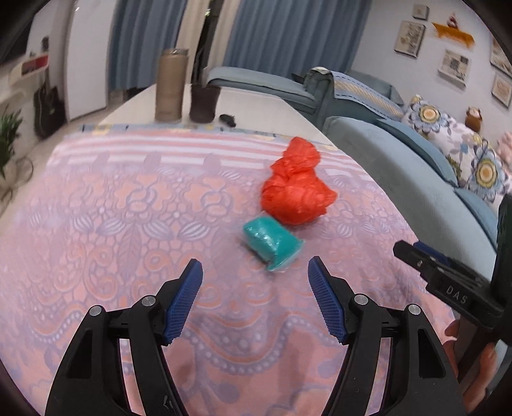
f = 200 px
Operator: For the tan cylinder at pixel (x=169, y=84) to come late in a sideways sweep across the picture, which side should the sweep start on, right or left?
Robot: right
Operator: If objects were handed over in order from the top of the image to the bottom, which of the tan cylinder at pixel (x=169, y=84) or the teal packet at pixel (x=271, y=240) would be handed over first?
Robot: the tan cylinder
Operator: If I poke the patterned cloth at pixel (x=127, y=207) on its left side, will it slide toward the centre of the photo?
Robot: yes
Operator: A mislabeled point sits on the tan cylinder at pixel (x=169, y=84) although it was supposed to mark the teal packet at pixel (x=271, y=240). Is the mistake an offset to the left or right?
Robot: left
